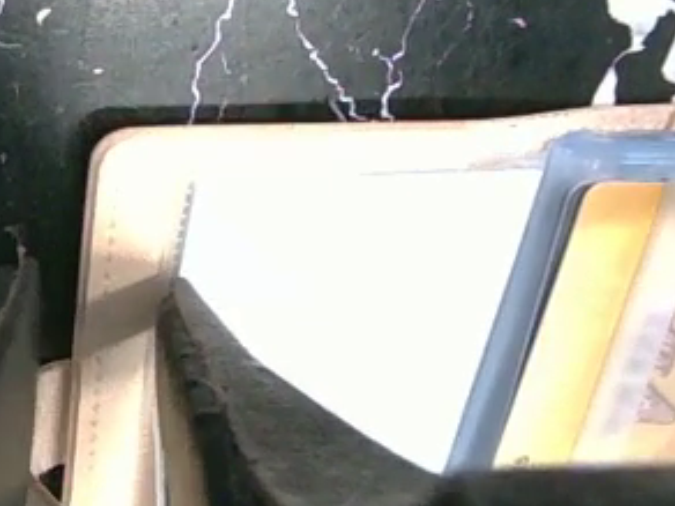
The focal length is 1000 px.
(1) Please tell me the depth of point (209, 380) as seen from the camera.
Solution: approximately 3.9 inches
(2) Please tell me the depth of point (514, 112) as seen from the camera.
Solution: approximately 6.7 inches
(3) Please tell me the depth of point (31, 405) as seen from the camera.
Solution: approximately 5.7 inches
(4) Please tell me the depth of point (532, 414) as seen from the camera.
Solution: approximately 7.8 inches
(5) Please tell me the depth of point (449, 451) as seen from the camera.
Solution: approximately 7.8 inches
